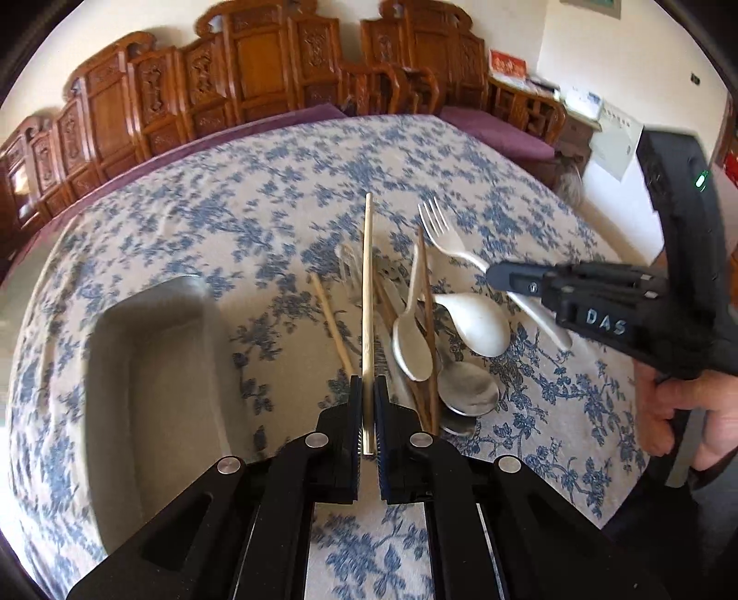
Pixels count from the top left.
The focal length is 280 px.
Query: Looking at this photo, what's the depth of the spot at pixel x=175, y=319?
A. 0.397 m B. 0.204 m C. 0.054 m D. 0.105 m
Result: B.
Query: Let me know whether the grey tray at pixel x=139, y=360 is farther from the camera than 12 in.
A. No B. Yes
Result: A.
